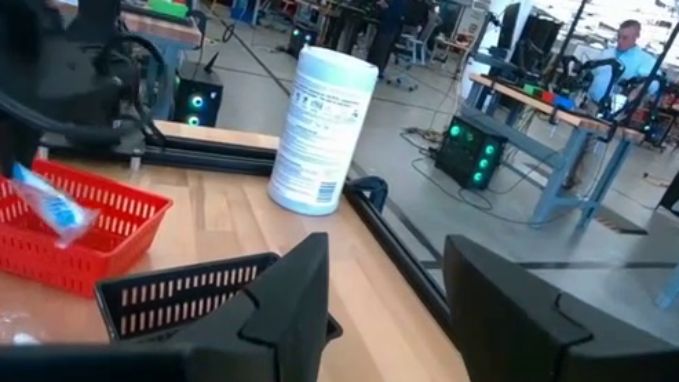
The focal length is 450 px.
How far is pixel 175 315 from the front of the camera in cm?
37.3

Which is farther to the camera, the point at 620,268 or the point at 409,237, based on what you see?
the point at 620,268

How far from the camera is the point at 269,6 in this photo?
4885 millimetres

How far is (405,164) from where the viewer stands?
368.1 centimetres

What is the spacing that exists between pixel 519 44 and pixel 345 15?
1962mm

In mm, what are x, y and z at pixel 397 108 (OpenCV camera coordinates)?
(677, -968, 5172)

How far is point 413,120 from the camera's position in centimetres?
484.7

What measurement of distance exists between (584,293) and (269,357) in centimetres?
283.3

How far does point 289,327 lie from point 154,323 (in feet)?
1.12

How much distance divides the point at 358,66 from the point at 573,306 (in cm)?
52.7

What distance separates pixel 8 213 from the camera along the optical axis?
42.6cm

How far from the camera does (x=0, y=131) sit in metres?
0.31

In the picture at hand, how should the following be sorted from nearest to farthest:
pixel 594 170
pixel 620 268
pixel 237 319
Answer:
pixel 237 319, pixel 620 268, pixel 594 170

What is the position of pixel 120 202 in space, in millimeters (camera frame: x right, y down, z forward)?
(-222, 11, 457)

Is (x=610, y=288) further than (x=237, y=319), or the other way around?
(x=610, y=288)

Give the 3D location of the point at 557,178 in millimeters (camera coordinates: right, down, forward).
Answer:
(1558, -91, 3147)

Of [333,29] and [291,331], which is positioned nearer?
[291,331]

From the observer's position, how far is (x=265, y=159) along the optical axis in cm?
72.4

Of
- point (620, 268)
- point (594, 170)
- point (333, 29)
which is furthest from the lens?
point (333, 29)

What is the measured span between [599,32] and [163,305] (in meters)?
4.35

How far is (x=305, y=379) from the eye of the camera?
8.0 centimetres

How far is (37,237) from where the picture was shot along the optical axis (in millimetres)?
358

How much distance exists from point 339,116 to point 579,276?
8.463ft
